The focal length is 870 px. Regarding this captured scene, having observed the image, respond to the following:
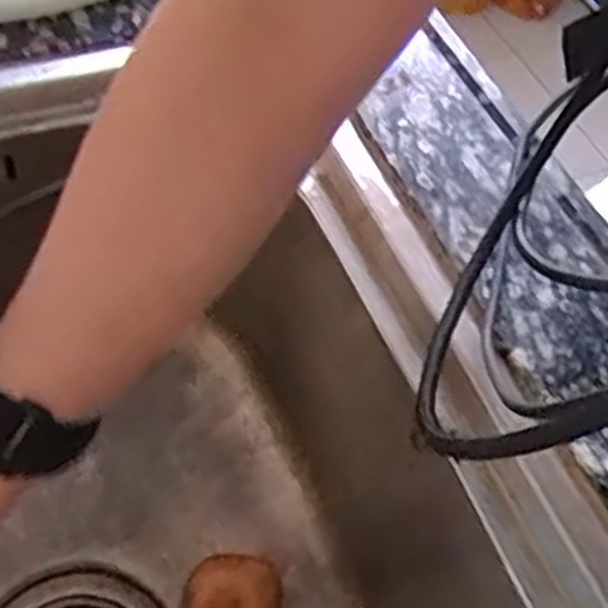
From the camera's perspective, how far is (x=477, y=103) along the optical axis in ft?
1.524

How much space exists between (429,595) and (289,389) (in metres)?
0.134

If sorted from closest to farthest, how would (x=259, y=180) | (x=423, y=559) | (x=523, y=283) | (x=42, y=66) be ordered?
(x=259, y=180) → (x=523, y=283) → (x=42, y=66) → (x=423, y=559)

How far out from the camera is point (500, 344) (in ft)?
1.243

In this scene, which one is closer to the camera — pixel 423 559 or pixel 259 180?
pixel 259 180

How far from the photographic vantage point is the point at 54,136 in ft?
1.496

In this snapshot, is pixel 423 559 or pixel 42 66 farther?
pixel 423 559

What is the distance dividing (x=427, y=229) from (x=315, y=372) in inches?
5.69

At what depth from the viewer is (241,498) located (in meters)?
0.525

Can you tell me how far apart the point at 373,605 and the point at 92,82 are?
0.319m

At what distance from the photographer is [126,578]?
1.649ft

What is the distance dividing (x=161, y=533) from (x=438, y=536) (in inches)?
6.19

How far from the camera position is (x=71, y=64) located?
1.495 feet

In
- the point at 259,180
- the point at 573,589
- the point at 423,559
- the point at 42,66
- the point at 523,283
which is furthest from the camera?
the point at 423,559

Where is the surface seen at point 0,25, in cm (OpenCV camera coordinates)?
(-16.7, -15.3, 45.9)

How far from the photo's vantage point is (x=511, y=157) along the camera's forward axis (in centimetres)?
44.1

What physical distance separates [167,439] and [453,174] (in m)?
0.242

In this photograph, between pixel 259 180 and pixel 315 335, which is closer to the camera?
pixel 259 180

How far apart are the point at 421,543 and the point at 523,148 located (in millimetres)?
228

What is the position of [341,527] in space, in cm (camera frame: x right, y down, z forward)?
(2.0, 12.4, 50.8)

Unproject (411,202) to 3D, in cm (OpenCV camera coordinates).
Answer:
(5.2, -5.0, 41.9)

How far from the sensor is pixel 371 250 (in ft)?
1.369

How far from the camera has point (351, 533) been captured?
0.507m
